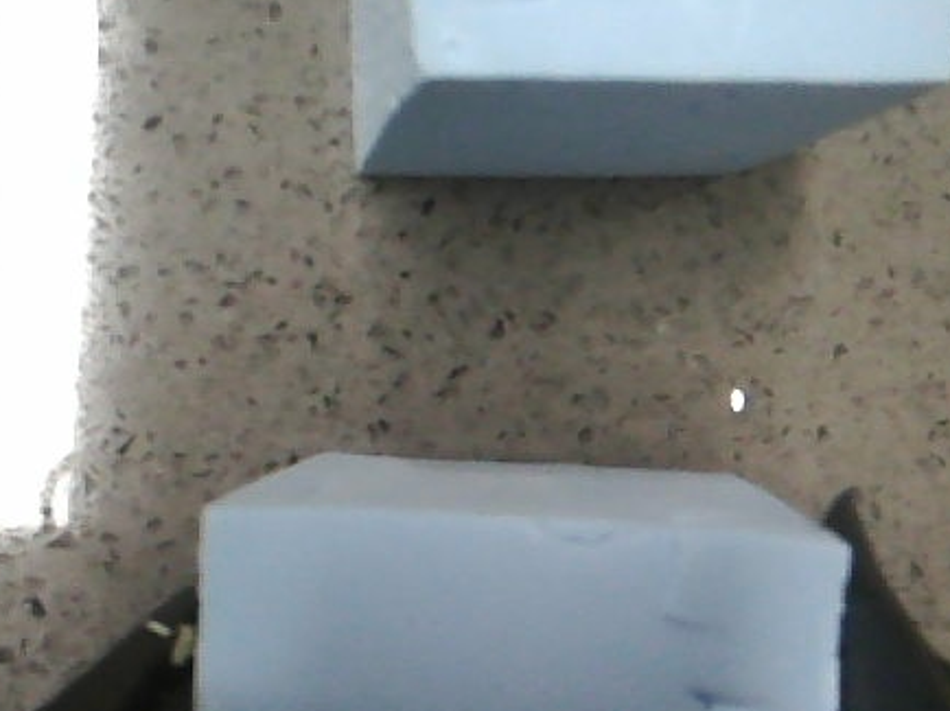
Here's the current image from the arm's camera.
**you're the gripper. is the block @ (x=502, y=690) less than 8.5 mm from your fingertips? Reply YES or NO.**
NO

